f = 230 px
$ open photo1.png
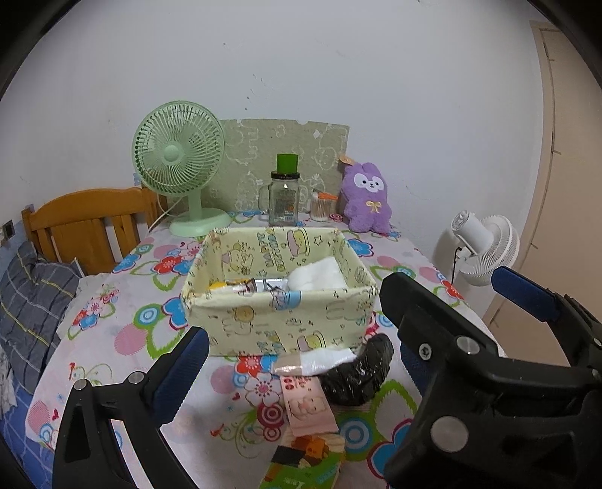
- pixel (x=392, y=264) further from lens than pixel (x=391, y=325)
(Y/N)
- Y.
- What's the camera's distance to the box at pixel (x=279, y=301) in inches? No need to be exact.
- 8 inches.
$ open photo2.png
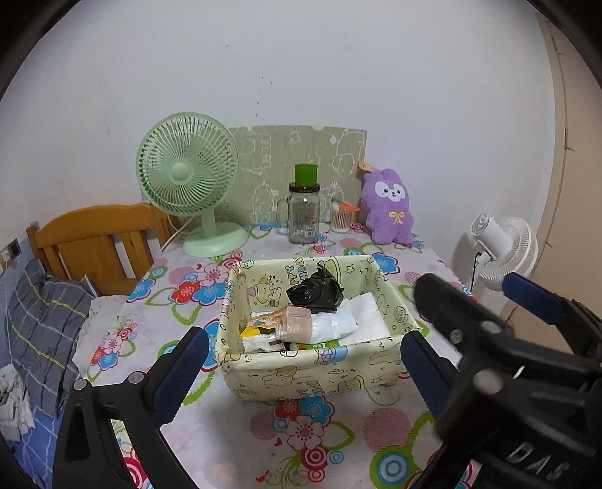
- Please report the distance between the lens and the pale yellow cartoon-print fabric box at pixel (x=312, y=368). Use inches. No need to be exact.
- 8 inches.
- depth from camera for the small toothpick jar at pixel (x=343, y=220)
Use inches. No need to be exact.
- 24 inches.
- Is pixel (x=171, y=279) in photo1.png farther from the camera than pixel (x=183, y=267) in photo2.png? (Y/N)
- N.
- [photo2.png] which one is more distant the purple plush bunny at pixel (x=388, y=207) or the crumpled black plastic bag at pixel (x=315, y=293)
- The purple plush bunny.
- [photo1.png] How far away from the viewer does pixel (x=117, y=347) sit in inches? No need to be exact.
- 9 inches.
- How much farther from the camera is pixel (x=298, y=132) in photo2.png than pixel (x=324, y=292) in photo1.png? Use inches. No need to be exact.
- 13 inches.
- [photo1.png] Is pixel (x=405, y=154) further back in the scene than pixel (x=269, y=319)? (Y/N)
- Y.
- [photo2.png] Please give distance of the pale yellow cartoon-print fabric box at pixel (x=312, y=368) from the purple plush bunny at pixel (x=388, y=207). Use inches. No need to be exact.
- 19 inches.
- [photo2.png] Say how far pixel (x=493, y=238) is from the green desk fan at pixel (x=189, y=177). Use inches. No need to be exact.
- 34 inches.
